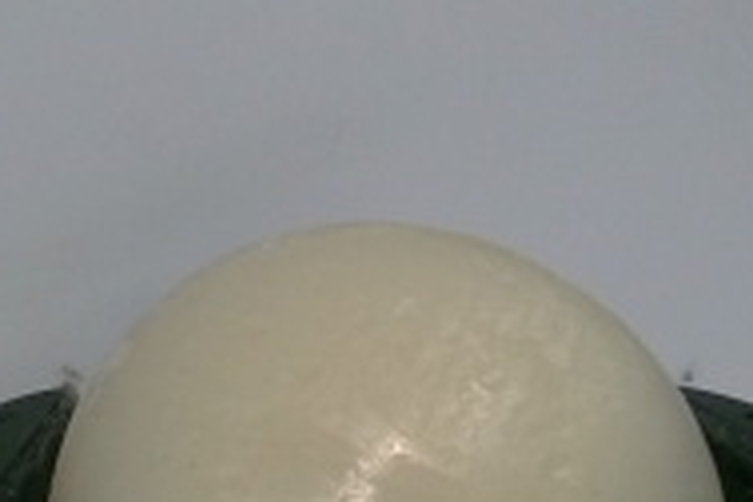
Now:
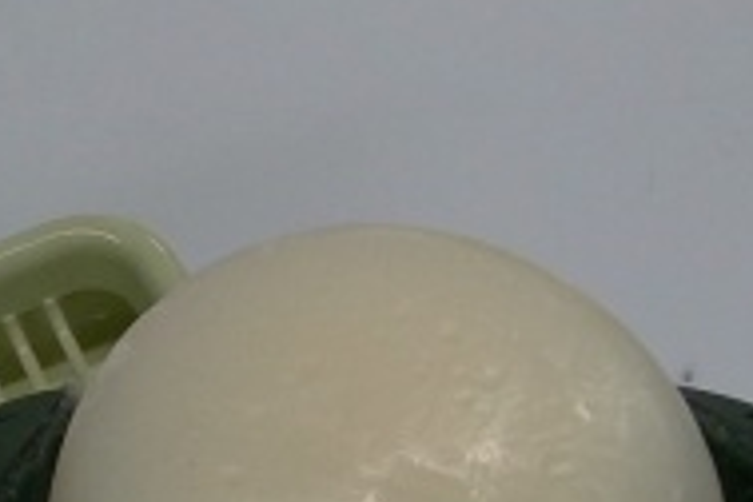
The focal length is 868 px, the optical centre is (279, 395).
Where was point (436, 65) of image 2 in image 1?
[137, 44]
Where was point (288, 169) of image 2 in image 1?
out of view
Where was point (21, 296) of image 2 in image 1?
out of view
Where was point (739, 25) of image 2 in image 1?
out of view
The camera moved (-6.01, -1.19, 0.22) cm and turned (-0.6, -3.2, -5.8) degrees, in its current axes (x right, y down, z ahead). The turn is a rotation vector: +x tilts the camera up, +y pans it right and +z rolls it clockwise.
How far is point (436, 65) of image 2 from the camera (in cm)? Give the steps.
Match in image 1: (137, 44)
Lens distortion: small
Corrected for the turn = (137, 44) rotated by (0.6, 3.2, 5.8) degrees = (222, 26)
Disparity in x = 222 - 436 = -214 px
Pixels from centre = 222 - 279 = -57 px
Depth = (focal length · move right - pixels from centre · move ahead) / disparity = (868 · (-6.01) - (-57) · 0.22) / (-214) = (-5216.68 - (-12.54)) / (-214) = -5204.14 / (-214) = 24.3 cm
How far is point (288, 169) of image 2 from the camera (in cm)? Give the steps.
Match in image 1: out of view, so can't triangulate
Estimated depth ≈ 22.2 cm
